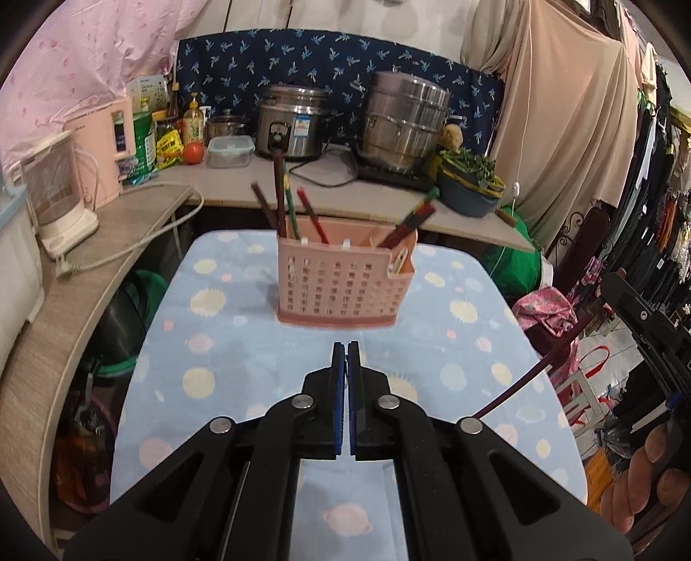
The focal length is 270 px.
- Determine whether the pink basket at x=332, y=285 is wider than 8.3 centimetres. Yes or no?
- yes
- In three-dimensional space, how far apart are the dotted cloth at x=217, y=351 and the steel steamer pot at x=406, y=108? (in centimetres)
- 76.2 centimetres
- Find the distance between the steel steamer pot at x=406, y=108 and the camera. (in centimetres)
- 64.1 centimetres
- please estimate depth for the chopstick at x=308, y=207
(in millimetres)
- 267 millimetres
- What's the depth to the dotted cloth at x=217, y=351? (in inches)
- 12.7 inches
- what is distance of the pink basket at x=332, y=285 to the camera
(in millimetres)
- 342 millimetres
